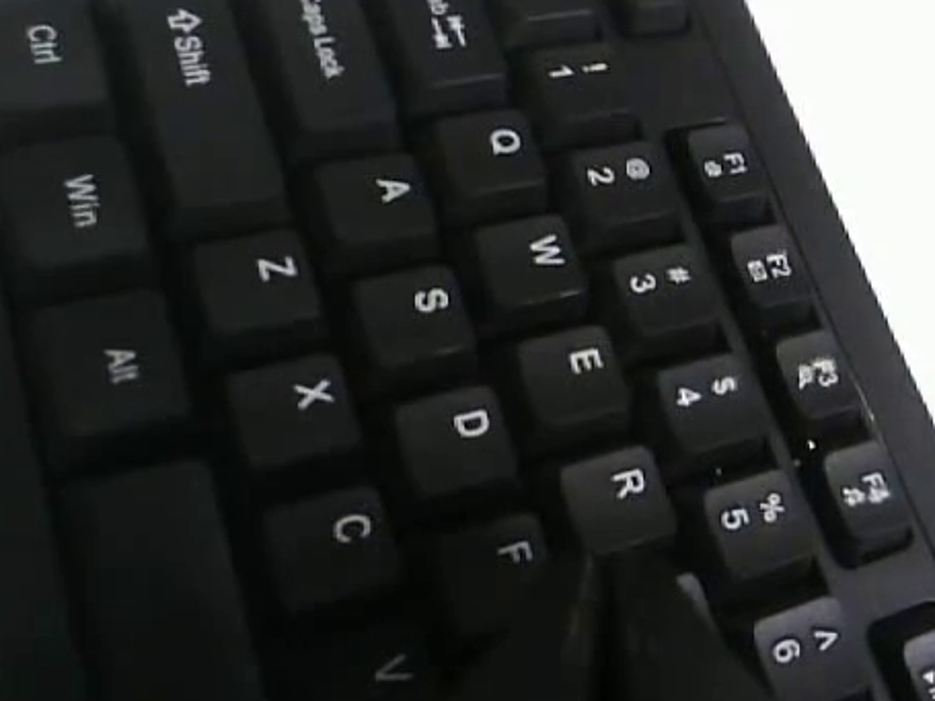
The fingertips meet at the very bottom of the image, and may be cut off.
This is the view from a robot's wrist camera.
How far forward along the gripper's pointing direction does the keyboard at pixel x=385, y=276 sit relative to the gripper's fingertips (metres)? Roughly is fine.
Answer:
Measured along the approach axis, the fingertips are short of the keyboard at pixel x=385, y=276 by 0.04 metres.
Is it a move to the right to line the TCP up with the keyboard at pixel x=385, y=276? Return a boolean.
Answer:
false
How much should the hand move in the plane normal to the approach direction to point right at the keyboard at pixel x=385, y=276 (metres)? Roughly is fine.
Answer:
The in-plane displacement from the gripper axis to the keyboard at pixel x=385, y=276 amounts to 0.03 metres left and 0.04 metres up.
